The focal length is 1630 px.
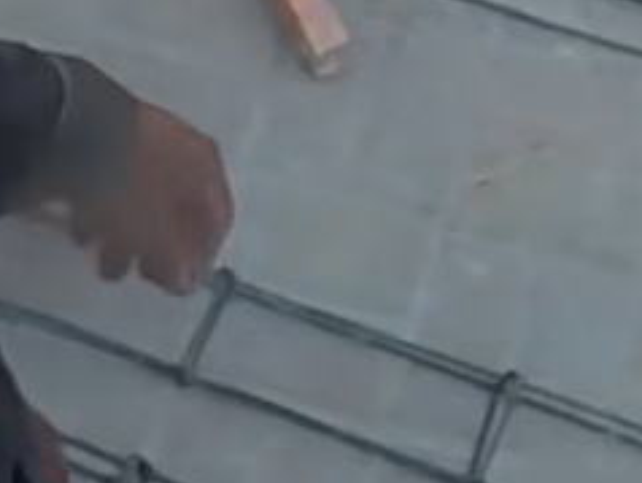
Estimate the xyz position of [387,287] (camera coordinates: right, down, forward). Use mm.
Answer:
(66, 46, 1641)

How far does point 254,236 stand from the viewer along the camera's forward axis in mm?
1644

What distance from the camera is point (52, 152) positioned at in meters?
0.710

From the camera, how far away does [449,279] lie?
164.2 cm

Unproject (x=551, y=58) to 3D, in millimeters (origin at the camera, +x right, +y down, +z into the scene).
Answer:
(236, -188, 1656)

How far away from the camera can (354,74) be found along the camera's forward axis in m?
1.647

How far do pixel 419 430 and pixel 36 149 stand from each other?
903 mm

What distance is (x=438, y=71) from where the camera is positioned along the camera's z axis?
1659 mm

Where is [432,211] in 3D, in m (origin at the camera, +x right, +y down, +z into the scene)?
(0.113, -0.030, 1.638)

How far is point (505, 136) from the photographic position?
1.643 meters

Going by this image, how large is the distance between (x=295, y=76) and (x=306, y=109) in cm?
3.7

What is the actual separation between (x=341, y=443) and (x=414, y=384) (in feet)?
0.290

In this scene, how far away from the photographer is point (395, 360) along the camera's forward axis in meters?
1.567

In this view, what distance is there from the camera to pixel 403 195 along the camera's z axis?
163.8cm

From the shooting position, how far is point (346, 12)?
1.672m
